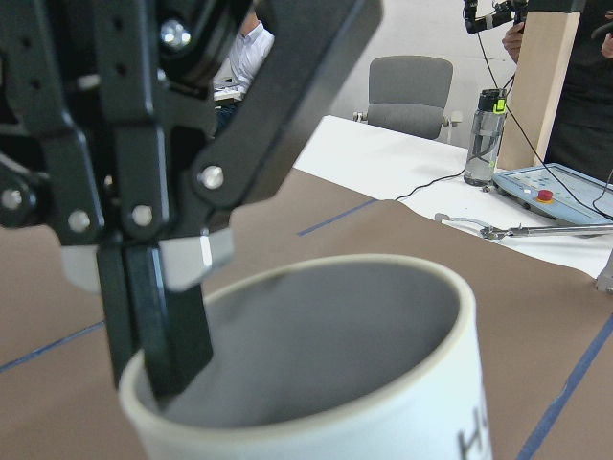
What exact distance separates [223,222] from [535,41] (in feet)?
3.952

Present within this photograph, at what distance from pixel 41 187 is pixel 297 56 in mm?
77

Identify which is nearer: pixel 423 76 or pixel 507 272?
pixel 507 272

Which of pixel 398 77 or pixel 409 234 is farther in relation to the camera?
pixel 398 77

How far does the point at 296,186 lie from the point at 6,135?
748 millimetres

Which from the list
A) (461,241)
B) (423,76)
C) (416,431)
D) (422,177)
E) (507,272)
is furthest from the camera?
(423,76)

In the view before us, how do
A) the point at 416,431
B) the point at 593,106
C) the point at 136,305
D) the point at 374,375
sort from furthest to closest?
the point at 593,106 → the point at 374,375 → the point at 136,305 → the point at 416,431

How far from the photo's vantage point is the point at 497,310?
523 millimetres

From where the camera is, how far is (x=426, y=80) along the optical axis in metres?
2.323

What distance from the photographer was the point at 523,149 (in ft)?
3.839

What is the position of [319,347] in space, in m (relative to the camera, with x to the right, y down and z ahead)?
(0.004, 0.041, 0.154)

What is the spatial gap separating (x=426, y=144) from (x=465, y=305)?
55.34 inches

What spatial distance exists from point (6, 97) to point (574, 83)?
151.5 centimetres

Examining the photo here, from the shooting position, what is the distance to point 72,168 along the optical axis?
10.9 centimetres

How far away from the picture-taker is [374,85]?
95.72 inches

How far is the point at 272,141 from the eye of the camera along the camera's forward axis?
0.098 m

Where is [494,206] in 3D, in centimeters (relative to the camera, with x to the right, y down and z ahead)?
(42.7, -5.0, 101.1)

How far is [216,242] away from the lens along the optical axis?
0.111 meters

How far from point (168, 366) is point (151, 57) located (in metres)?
0.076

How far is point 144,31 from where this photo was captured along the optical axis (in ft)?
0.318

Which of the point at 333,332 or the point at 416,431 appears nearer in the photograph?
the point at 416,431

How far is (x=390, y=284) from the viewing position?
0.474 ft

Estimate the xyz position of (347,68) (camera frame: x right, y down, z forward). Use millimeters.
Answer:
(9, -37, 102)
